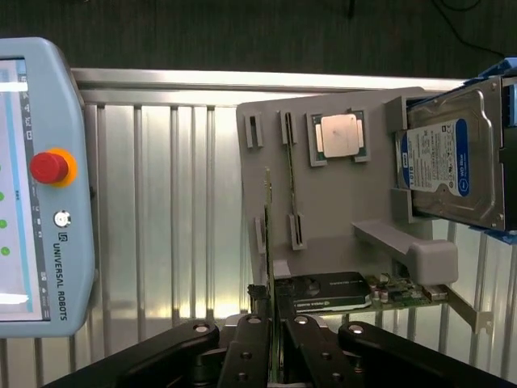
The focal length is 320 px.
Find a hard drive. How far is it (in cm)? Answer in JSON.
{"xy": [456, 161], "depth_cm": 24.5}
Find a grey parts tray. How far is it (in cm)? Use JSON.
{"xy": [320, 234], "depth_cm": 35.3}
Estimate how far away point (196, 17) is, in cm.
114.5
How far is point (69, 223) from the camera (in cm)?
30.9
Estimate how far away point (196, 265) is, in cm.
36.3
